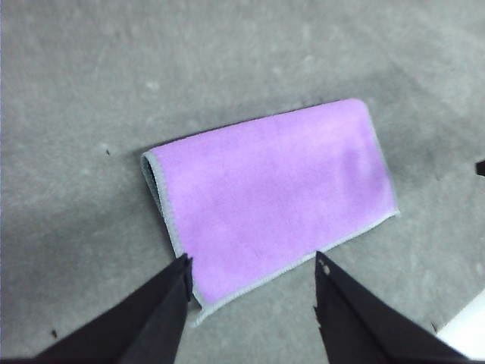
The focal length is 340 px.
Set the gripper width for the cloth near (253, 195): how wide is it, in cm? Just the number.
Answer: 13.0
